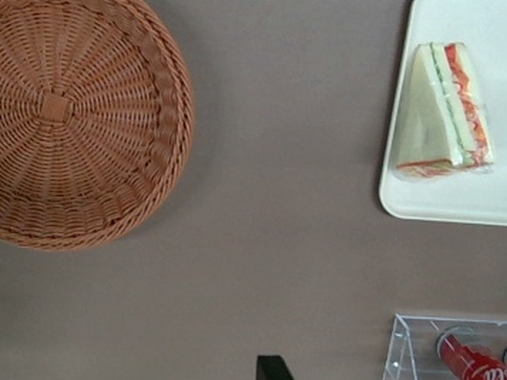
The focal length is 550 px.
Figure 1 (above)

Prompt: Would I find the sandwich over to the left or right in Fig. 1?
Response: right

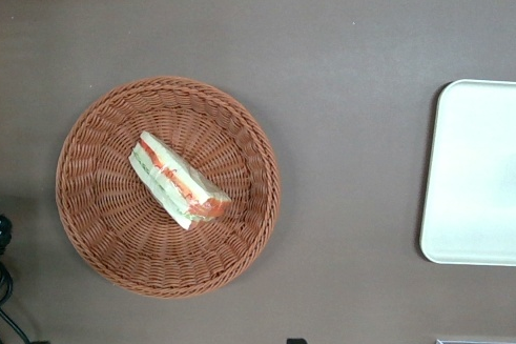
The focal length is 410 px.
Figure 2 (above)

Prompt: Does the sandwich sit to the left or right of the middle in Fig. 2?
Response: left

